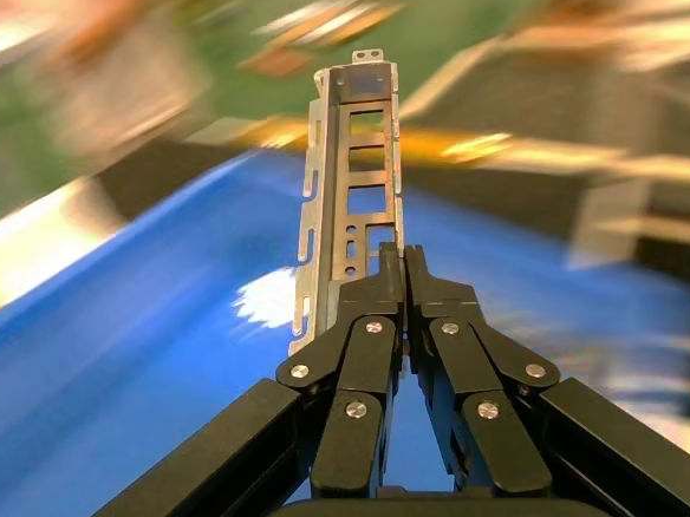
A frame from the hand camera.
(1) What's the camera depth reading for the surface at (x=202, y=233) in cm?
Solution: It's 40.3 centimeters away.
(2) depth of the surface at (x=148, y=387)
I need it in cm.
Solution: 32.9 centimeters, roughly.
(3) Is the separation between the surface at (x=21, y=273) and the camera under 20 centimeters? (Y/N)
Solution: N
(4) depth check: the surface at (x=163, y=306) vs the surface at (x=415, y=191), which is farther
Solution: The surface at (x=415, y=191) lies farther out.
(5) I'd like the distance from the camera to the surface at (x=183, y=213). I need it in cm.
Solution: I'd say 39.1 centimeters.
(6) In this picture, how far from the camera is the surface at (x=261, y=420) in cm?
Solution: Maybe 9.3 centimeters.
